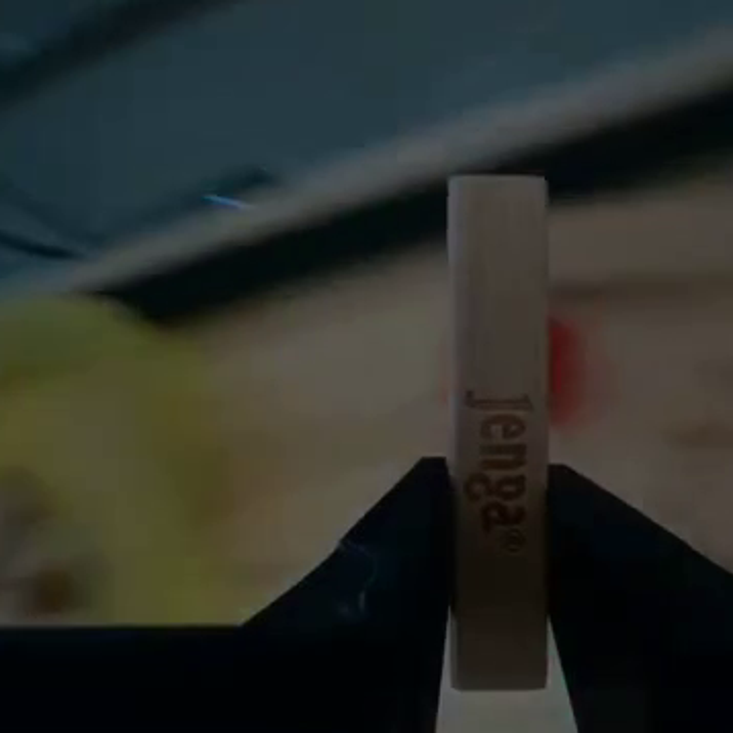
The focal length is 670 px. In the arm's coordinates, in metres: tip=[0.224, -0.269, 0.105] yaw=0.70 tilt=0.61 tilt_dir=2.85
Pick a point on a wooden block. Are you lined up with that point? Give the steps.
Wooden block: at (498, 412)
Spot straight below the gripper: (500, 484)
Error right in the picture ≈ 0.003 m
Error up in the picture ≈ 0.010 m
Picture right, in the arm's axes = (cos(yaw), sin(yaw)) = (cos(0.70), sin(0.70)) = (0.765, 0.644)
Picture up, in the arm's axes = (-sin(yaw), cos(yaw)) = (-0.644, 0.765)
Move = error right · picture right + error up · picture up = 0.003 · (0.765, 0.644) + 0.010 · (-0.644, 0.765) = (-0.004, 0.010) m
Goal = tip + move = (0.224, -0.269) + (-0.004, 0.010) = (0.220, -0.259) m
Distance to move = √((-0.004)² + 0.010²) = 0.011 m
Lined up (within 0.02 m)? 0.011 < 0.02, so yes
